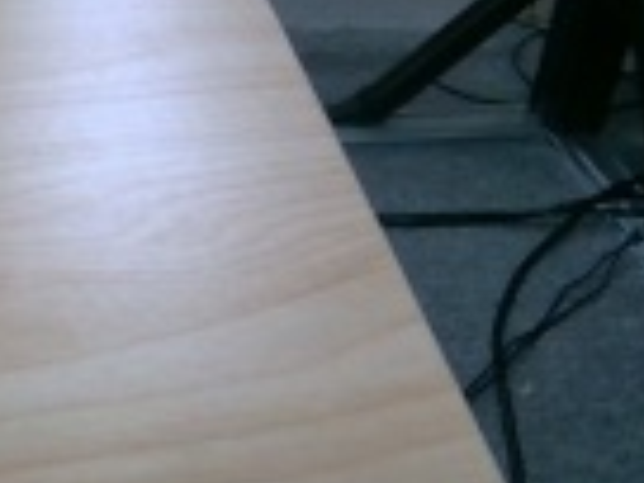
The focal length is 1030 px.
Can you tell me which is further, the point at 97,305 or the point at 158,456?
the point at 97,305

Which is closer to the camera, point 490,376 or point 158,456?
point 158,456

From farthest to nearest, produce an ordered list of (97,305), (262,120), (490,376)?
(490,376) → (262,120) → (97,305)

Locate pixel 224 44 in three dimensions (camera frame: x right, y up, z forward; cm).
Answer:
(-2.8, 5.6, 28.8)

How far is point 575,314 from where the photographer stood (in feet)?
4.032

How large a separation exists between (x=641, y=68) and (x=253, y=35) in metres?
1.137

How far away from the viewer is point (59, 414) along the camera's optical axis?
177mm

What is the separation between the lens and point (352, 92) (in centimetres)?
160.0

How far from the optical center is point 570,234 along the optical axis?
134.3cm

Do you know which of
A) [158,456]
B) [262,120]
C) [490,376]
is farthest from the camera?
[490,376]

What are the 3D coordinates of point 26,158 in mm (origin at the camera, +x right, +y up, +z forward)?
(-69, 19, 234)

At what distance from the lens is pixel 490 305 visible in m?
1.231

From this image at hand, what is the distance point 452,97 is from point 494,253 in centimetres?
37.4

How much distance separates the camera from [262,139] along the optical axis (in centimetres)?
25.2

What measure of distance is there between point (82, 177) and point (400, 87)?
4.192 ft

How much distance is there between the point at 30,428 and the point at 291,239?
0.239ft

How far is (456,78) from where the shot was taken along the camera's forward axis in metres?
1.639

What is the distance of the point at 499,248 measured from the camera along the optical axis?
1311mm

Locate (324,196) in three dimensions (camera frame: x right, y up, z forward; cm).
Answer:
(0.0, 1.0, 23.7)

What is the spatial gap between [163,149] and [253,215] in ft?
0.105

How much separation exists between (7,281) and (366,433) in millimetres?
76

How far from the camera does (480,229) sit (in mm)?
1343

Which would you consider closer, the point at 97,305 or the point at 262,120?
the point at 97,305
